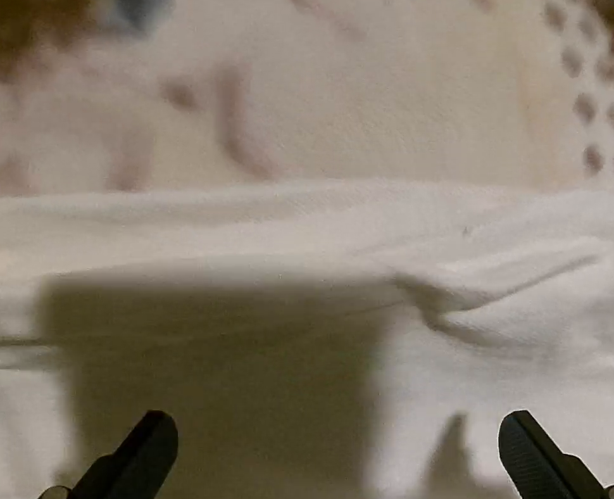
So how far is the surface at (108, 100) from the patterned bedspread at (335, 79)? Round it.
3 in
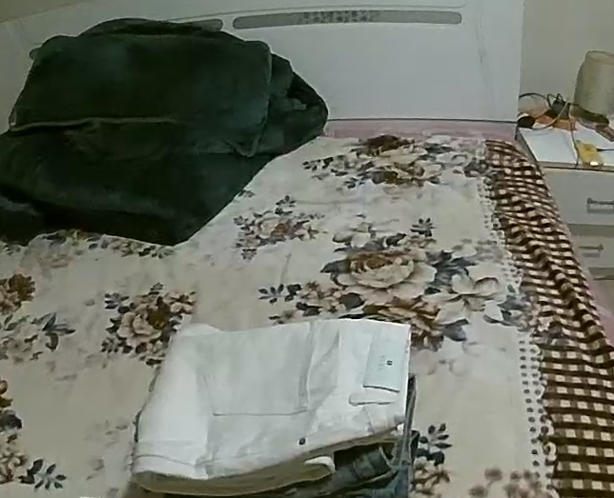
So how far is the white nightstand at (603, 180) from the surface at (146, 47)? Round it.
57 in
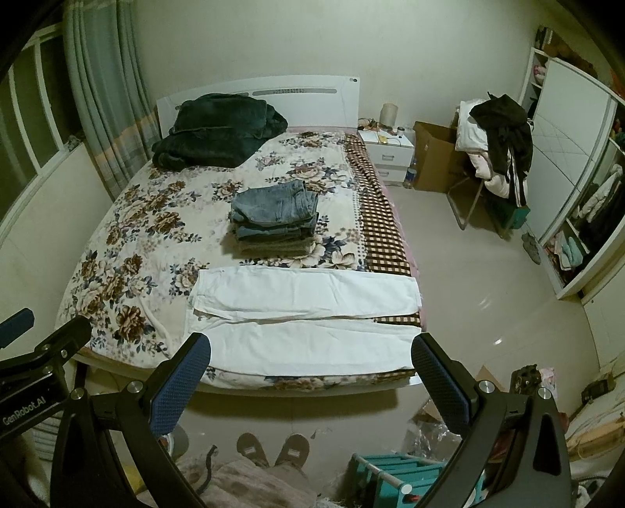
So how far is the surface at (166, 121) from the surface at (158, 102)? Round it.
8 in
